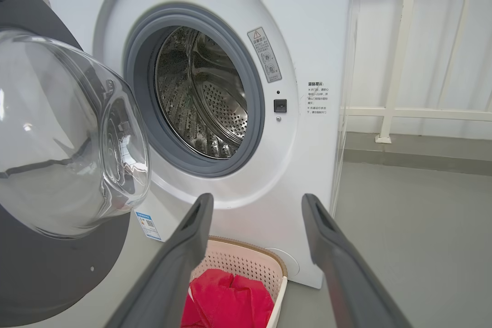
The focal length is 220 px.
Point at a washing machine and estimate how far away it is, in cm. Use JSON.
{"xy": [259, 112], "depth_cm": 38.7}
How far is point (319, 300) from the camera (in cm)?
50.3
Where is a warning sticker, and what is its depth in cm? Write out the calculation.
Position in the image: (257, 35)
Edge pixels: (254, 29), (276, 80)
Apparent size = √((276 − 254)² + (80 − 29)²) = 56 px
Physical size ≈ 8.1 cm
Depth = focal length × physical size ÷ apparent size = 220 × 8.1 ÷ 56 = 31.8 cm
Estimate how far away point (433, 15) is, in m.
0.821
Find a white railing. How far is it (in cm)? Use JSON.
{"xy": [389, 112], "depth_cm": 94.9}
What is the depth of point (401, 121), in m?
1.061
